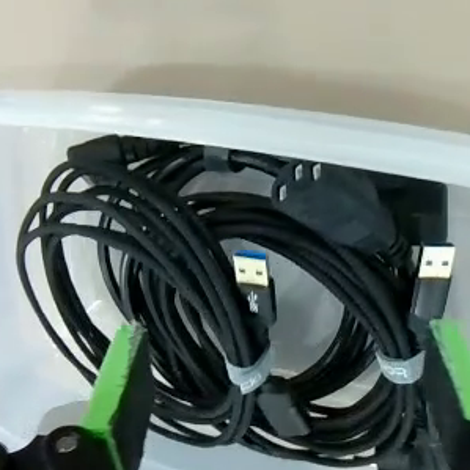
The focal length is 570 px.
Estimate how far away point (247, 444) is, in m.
0.269
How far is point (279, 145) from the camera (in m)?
0.159
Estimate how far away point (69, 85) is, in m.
0.305
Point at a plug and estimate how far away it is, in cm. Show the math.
Pixel: (334, 198)
Opposite edges: (274, 184), (393, 221)
Apparent span = sqrt((393 - 274)**2 + (221 - 184)**2) = 125 px
Real span ~ 4.3 cm
Distance from the camera = focal length * real span / apparent span = 570 * 4.3 / 125 = 19.6 cm
